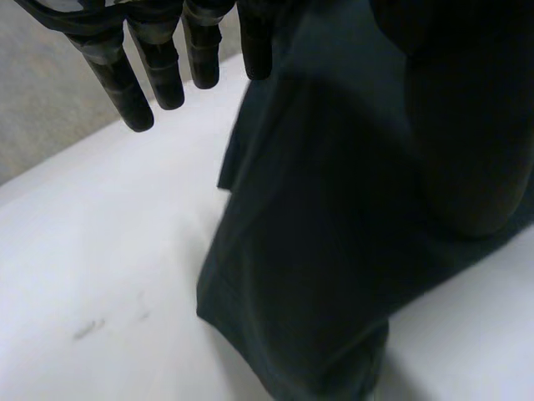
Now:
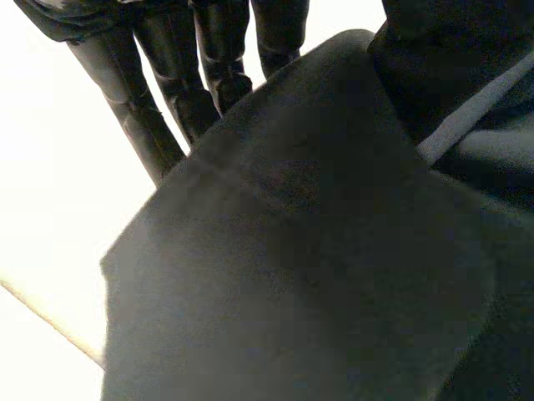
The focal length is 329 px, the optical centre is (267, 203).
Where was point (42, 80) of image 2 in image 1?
out of view
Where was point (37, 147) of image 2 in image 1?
out of view
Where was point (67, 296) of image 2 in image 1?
out of view
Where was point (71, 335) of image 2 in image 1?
out of view
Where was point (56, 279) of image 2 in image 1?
out of view
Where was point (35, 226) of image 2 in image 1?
out of view
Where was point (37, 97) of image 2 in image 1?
out of view
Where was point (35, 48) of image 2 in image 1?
out of view
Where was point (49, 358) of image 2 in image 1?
out of view
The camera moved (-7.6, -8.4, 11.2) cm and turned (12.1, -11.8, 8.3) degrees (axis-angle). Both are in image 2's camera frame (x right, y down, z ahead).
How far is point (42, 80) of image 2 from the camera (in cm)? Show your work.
In image 1: out of view, so can't triangulate
Depth by eye ≈ 52.5 cm
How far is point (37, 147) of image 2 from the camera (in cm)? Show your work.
In image 1: out of view, so can't triangulate
Depth by eye ≈ 54.3 cm
